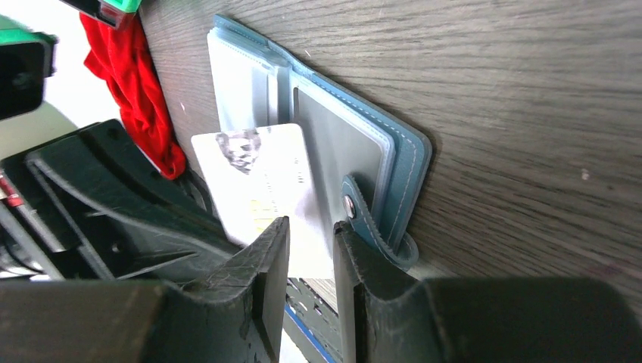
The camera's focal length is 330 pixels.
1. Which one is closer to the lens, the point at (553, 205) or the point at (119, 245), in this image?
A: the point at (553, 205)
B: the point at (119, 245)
A: the point at (553, 205)
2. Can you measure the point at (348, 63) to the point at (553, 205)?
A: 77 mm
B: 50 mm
A: 77 mm
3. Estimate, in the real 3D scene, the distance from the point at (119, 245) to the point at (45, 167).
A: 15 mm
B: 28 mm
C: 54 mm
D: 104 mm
C: 54 mm
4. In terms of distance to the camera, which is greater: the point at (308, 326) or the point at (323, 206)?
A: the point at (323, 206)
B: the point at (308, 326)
B: the point at (308, 326)
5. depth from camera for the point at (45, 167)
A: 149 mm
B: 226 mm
A: 149 mm
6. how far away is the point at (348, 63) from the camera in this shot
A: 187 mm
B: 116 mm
B: 116 mm
